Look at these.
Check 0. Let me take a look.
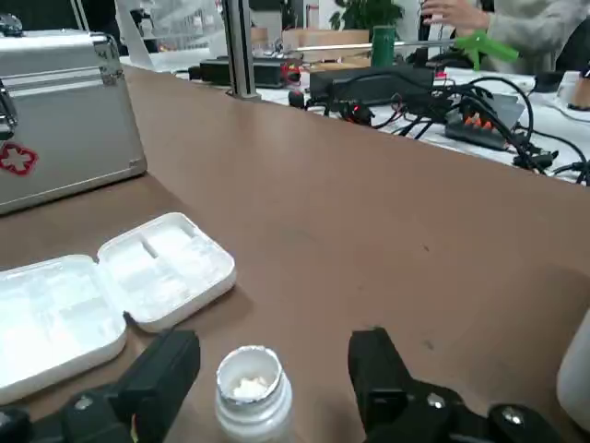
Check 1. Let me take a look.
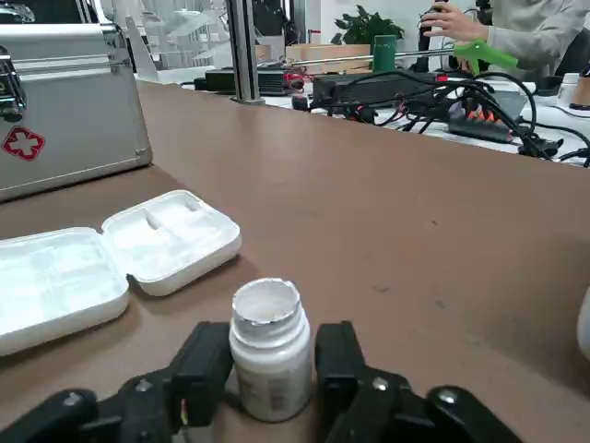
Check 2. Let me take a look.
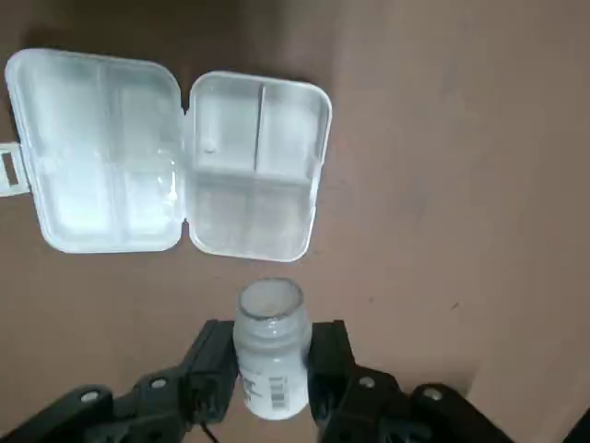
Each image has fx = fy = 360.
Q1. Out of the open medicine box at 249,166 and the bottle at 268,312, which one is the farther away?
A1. open medicine box

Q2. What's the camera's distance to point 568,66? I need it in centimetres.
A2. 21.8

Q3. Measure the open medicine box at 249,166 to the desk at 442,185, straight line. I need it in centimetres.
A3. 13.5

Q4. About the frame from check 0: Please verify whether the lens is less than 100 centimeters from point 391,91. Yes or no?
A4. yes

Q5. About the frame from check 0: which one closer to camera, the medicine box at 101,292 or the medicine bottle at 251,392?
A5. medicine bottle

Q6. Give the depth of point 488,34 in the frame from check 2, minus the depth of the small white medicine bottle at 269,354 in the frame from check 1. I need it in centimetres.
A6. 7.2

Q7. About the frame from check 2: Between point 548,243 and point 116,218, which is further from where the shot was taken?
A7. point 548,243

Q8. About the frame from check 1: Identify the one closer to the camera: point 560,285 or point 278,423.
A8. point 278,423

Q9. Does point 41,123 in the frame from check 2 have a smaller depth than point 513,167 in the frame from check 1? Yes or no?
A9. yes

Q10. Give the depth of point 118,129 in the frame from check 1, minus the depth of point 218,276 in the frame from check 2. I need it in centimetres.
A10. 14.6

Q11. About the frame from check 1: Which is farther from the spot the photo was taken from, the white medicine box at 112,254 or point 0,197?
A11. point 0,197

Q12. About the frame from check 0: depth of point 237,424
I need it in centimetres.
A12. 13.8

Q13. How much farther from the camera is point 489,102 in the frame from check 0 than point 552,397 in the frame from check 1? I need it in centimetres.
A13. 36.4

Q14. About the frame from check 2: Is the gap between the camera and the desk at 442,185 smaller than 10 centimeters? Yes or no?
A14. no

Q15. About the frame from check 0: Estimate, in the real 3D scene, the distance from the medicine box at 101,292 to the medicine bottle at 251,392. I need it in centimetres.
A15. 15.4

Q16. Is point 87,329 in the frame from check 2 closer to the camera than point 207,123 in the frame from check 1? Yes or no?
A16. yes

